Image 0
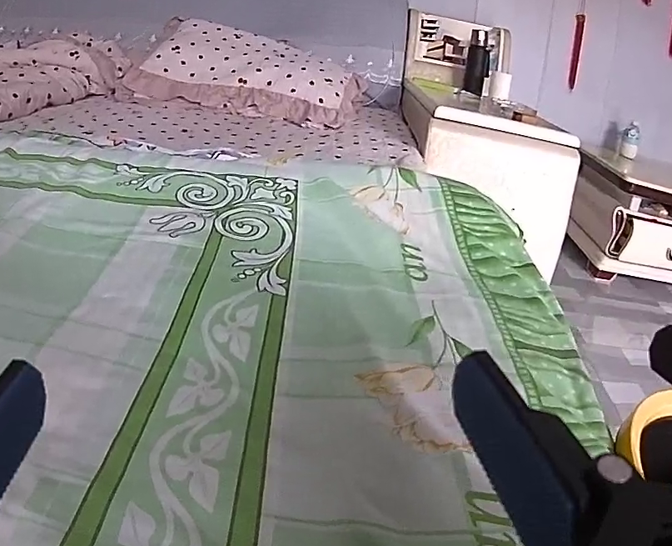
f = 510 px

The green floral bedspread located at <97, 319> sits 427 millimetres from the camera.
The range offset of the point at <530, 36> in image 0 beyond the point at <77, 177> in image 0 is 1560 millimetres.
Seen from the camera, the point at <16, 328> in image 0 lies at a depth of 383 millimetres.
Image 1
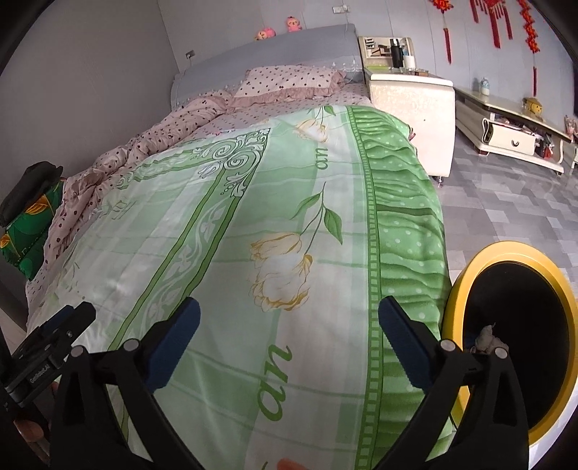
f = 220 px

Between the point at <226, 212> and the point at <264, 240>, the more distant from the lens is the point at <226, 212>.
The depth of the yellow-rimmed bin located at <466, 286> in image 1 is 175 millimetres.
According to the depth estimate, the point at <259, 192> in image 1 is 377 millimetres from the camera.
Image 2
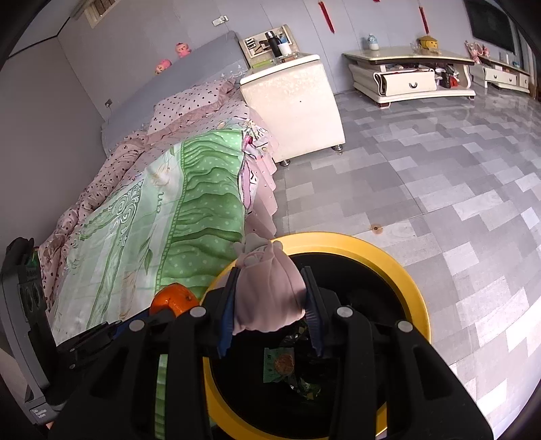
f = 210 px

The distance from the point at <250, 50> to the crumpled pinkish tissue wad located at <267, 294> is 2039 millimetres.
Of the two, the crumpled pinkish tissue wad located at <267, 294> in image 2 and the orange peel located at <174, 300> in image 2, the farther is the orange peel.
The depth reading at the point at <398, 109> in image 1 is 883 millimetres.
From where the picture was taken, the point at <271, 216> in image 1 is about 318 millimetres away.
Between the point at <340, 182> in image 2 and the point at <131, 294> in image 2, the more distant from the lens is the point at <340, 182> in image 2.
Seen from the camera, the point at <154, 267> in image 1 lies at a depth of 318 millimetres.
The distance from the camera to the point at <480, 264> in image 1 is 187 millimetres.
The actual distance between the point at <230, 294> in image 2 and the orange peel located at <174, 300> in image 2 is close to 105 millimetres.
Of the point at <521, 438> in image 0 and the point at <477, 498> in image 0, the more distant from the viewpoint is the point at <477, 498> in image 0.
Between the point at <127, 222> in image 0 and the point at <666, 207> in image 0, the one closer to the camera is the point at <127, 222> in image 0.
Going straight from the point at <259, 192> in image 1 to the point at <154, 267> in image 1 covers 223 millimetres.
